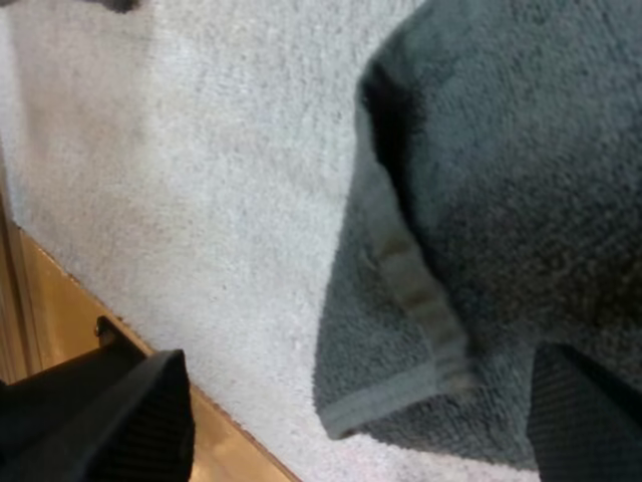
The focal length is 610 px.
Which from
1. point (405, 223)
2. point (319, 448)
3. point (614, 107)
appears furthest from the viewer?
point (319, 448)

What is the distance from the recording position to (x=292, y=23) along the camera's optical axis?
0.641ft

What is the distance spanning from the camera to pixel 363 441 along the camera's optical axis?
0.789 feet

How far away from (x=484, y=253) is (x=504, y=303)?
0.015 m

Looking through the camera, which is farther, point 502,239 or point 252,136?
point 252,136

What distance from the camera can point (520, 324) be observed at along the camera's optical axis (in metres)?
0.172

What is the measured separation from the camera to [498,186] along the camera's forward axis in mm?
163

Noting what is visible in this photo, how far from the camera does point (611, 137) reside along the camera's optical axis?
14.1 centimetres

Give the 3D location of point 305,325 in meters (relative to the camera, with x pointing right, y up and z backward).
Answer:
(-0.009, -0.030, -0.241)

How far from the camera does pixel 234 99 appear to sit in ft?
0.744

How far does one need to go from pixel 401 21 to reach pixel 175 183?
142 mm

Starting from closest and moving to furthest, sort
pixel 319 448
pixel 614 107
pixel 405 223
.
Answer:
pixel 614 107 < pixel 405 223 < pixel 319 448

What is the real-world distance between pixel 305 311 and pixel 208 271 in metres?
0.064

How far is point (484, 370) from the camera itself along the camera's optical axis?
0.609ft

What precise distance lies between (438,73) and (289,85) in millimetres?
57

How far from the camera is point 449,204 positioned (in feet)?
0.575

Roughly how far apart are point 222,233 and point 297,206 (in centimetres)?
5.3

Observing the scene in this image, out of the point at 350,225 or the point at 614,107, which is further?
the point at 350,225

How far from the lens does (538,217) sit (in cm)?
15.8

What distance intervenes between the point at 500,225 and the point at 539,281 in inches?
0.71

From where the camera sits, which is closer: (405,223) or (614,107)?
(614,107)

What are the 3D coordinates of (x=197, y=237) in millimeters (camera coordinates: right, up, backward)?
(-60, 6, -277)

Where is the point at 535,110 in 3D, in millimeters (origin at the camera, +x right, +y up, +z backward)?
(51, 34, -151)
